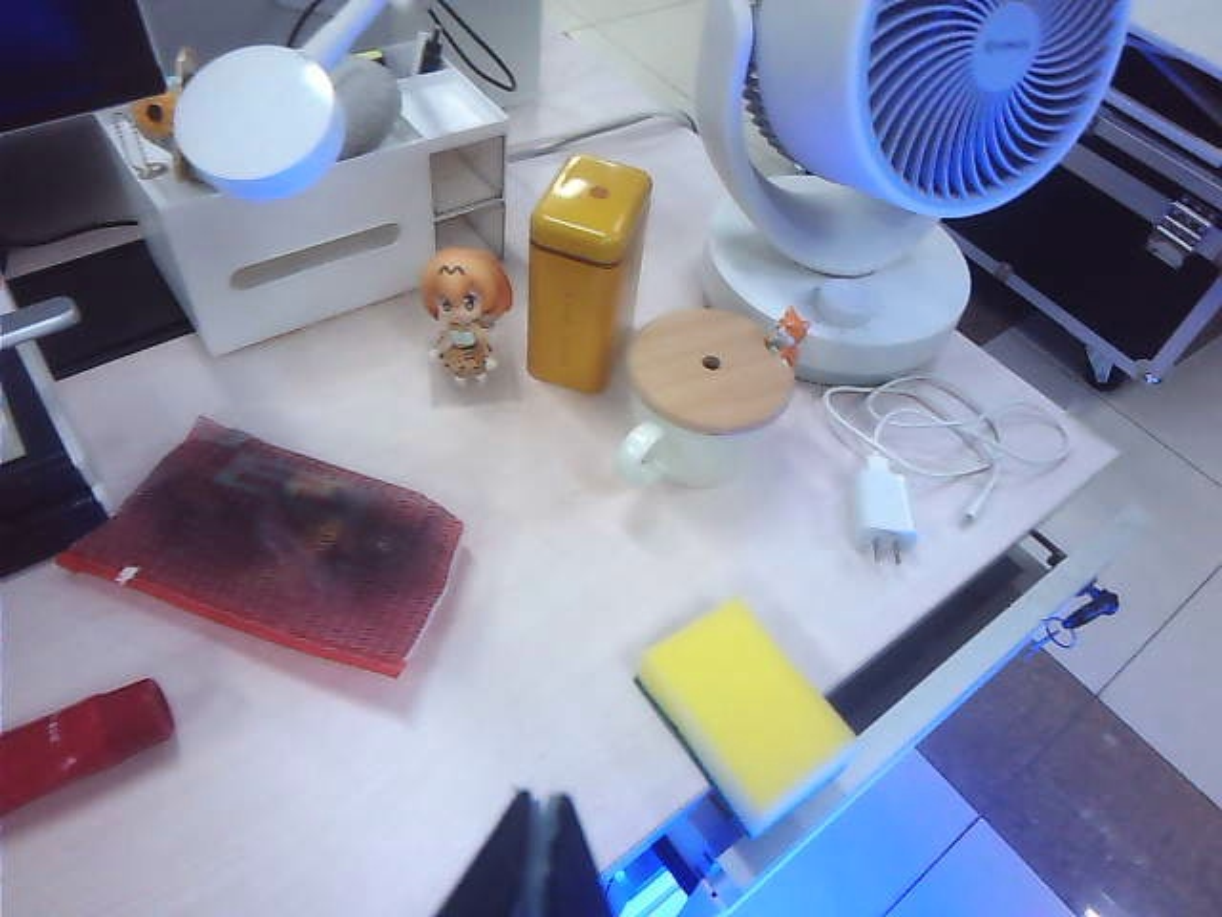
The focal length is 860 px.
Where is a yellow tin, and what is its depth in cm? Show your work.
Location: (587, 220)
Opposite edges: (564, 384), (597, 159)
Span in pixels = sqrt((597 - 564)^2 + (384 - 159)^2) = 227 px
Physical span: about 15.2 cm
Distance = focal length * physical span / span in pixels = 860 * 15.2 / 227 = 57.6 cm
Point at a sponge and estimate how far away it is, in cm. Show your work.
Location: (766, 736)
Opposite edges: (687, 627), (809, 794)
Span in pixels = sqrt((809 - 687)^2 + (794 - 627)^2) = 207 px
Physical span: about 10.3 cm
Distance = focal length * physical span / span in pixels = 860 * 10.3 / 207 = 42.8 cm
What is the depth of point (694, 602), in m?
0.52
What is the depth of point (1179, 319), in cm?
162.3
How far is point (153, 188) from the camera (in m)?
0.52
